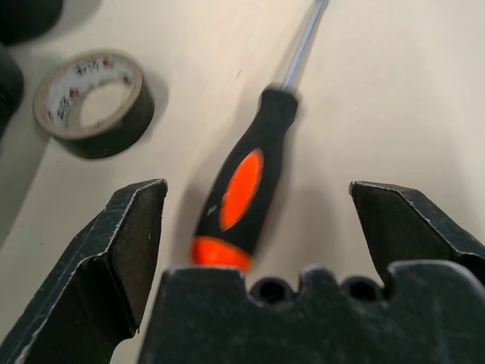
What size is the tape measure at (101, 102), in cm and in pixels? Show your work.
Real size ~ 4.7 cm
Edges: (41, 126), (146, 85)
Size in pixels = sqrt((146 - 41)**2 + (126 - 85)**2) = 113 px
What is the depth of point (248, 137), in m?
0.12
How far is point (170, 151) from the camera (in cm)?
13.9
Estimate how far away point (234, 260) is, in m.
0.10
